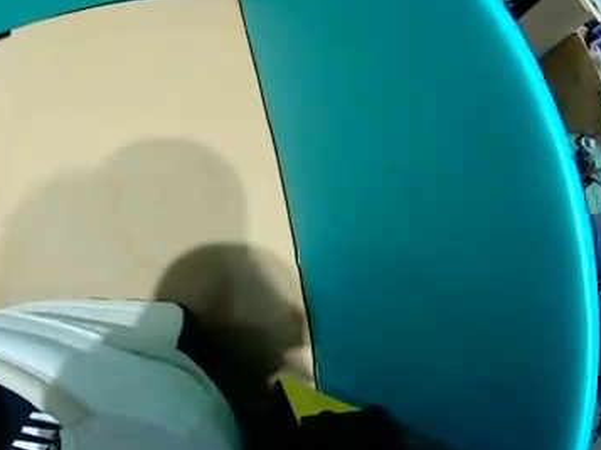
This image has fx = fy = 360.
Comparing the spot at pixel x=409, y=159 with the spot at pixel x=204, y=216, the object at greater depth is the spot at pixel x=204, y=216.
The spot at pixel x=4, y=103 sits 13.5cm from the camera.
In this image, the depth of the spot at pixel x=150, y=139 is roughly 15.7cm.
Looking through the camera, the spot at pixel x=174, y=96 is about 16.4cm away.
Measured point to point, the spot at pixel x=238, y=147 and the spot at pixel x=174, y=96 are 4.2cm apart.
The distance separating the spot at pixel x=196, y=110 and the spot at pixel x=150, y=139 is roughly 2.7cm.
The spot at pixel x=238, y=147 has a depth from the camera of 16.9cm.
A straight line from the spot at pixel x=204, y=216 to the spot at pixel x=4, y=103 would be 13.1cm long.
